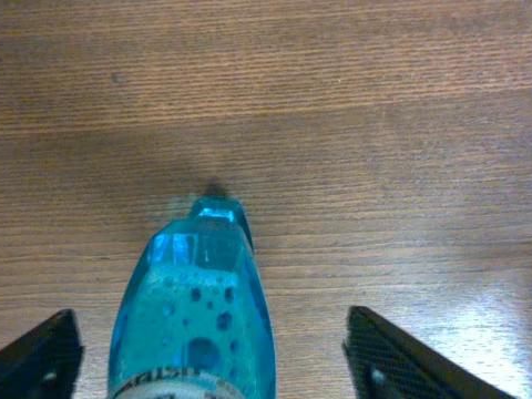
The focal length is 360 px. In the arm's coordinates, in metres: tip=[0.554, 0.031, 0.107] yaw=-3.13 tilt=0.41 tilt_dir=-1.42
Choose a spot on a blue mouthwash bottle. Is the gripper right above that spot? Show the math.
Blue mouthwash bottle: at (192, 350)
Spot straight below the gripper: (213, 327)
Error right in the picture: about -0.003 m
Error up in the picture: about 0.007 m (measured in the arm's xy plane; from this camera angle, the point appears below the landing spot)
Picture right, in the arm's axes = (cos(yaw), sin(yaw)) = (cos(-3.13), sin(-3.13)) = (-1.000, -0.012)
Picture up, in the arm's axes = (-sin(yaw), cos(yaw)) = (0.012, -1.000)
Move = error right * picture right + error up * picture up = -0.003 * (-1.000, -0.012) + 0.007 * (0.012, -1.000) = (0.003, -0.007) m
Goal = tip + move = (0.554, 0.031) + (0.003, -0.007) = (0.557, 0.024) m
Length of the move = sqrt(0.003^2 + (-0.007)^2) = 0.008 m
Lined up (within 0.02 m)? 0.008 < 0.02, so yes
